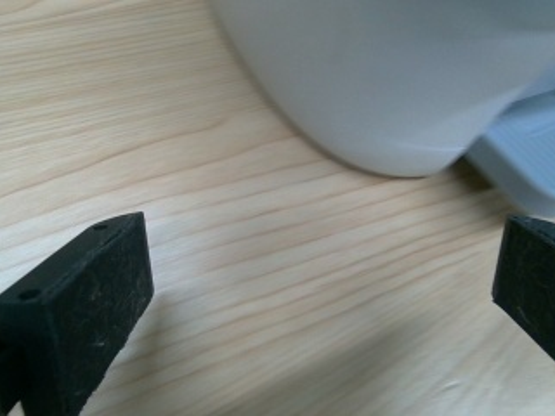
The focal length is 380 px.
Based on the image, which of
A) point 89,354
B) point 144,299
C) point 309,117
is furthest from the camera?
point 309,117

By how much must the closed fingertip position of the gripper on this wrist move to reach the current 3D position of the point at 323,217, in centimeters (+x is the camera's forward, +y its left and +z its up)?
(1.8, -0.4, 0.3)

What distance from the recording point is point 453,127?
0.375 feet

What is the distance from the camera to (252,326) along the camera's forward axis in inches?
4.23

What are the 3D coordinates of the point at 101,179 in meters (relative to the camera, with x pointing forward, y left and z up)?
(0.124, 0.058, 0.009)

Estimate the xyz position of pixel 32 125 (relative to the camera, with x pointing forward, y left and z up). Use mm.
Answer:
(131, 86, 29)

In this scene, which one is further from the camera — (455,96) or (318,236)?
(318,236)

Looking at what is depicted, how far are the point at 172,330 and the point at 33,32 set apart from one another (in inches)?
5.42

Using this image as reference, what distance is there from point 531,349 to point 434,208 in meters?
0.05

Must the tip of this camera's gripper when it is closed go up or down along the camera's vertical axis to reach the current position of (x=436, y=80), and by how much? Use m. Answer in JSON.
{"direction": "up", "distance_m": 0.040}

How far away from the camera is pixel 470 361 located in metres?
0.11

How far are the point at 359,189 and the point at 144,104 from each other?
88mm

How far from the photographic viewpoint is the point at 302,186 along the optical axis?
0.14 m

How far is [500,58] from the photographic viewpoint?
8.9cm

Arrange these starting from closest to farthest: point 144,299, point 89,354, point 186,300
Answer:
point 89,354 < point 144,299 < point 186,300

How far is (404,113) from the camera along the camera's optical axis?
11.2 cm

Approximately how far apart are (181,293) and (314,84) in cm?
7.8

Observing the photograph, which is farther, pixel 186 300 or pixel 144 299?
pixel 186 300

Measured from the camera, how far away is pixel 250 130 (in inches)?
5.71

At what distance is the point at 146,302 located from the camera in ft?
0.29

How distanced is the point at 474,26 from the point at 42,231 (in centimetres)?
12.7

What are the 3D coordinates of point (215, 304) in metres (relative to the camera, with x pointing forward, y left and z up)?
(0.109, 0.018, -0.028)

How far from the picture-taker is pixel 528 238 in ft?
0.26

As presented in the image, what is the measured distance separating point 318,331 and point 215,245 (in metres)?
0.04

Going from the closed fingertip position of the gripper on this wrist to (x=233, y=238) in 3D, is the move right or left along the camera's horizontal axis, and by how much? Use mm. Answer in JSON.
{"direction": "left", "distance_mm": 26}

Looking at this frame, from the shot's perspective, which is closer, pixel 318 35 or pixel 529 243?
pixel 529 243

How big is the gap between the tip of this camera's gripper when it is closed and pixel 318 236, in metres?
0.01
